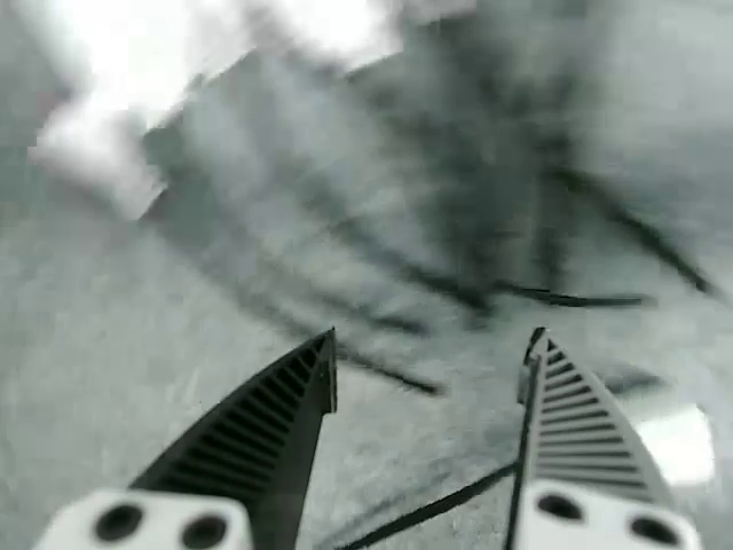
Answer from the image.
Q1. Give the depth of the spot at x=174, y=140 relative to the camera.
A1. about 17.9 centimeters

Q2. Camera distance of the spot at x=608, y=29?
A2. about 16.6 centimeters

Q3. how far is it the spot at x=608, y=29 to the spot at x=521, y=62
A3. about 2.9 centimeters

